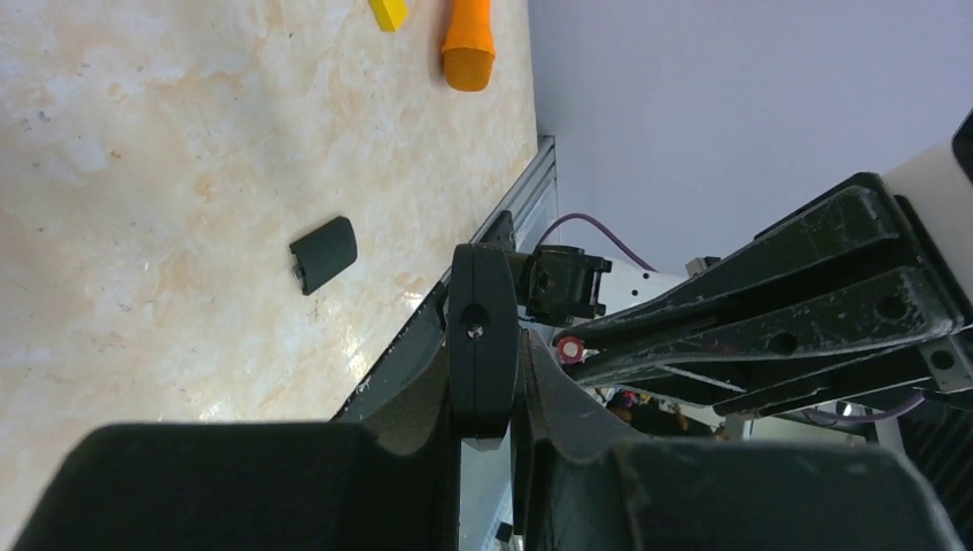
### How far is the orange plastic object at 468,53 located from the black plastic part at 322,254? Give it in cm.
Estimated: 23.1 cm.

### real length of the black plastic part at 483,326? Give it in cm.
Somewhere around 3.8 cm.

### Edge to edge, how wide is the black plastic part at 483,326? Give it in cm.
I'd say 1.3 cm.

